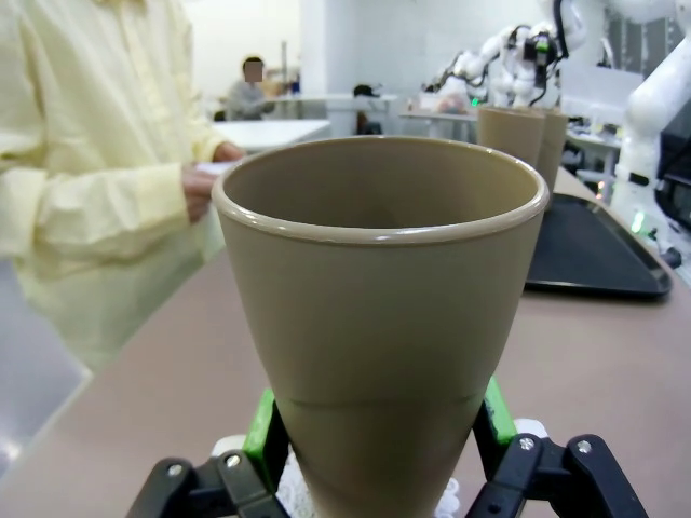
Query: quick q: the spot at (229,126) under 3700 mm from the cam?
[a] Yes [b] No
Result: a
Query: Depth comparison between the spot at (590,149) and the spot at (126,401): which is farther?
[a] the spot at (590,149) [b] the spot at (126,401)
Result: a
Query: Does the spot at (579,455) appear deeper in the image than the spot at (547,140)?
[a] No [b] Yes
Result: a
